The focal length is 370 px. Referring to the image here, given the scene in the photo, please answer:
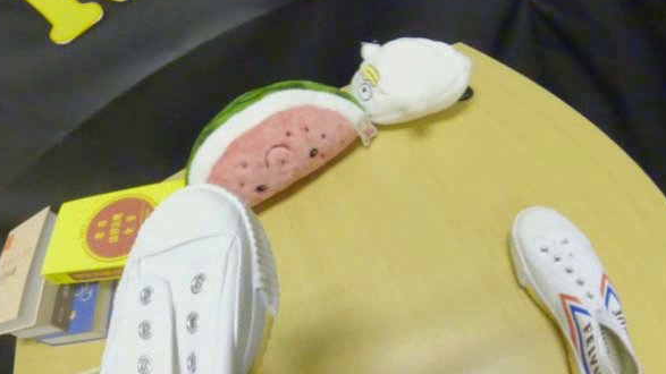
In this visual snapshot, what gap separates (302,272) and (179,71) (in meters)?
0.492

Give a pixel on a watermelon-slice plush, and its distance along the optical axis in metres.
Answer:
[278, 139], 0.487 metres

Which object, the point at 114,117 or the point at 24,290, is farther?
the point at 114,117

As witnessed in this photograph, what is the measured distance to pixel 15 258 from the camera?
0.471 metres

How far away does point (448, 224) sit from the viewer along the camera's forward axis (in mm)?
445

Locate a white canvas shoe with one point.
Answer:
(187, 315)

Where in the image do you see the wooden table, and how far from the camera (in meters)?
(426,291), 0.389 meters

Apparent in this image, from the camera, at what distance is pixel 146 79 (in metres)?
0.616

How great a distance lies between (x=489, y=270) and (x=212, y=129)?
403mm

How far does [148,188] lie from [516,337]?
584mm

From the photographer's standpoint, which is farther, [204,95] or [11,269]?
[204,95]

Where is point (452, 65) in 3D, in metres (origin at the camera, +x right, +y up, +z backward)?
(0.192, 0.214, -0.503)

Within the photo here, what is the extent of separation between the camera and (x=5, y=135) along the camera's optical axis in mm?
531

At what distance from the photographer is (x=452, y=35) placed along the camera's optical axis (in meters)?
0.797

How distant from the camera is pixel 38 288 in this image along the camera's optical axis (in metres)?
0.429

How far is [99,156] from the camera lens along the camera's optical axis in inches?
25.98

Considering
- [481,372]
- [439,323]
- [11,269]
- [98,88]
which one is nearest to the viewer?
[481,372]

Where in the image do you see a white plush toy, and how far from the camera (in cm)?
(407, 78), 50.6 cm

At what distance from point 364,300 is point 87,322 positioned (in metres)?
0.432

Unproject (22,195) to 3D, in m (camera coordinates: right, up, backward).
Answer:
(-0.690, 0.014, -0.613)

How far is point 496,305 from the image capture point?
349 mm
